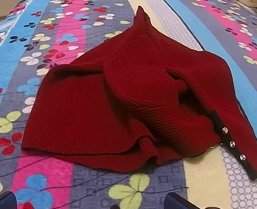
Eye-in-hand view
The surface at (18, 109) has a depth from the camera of 0.507 metres.
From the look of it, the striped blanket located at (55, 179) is 0.384 metres from the camera.
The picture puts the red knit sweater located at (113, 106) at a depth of 0.508 metres.
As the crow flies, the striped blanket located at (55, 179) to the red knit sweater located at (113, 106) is 0.207 metres.
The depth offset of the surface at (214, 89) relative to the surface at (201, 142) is 0.091 metres.
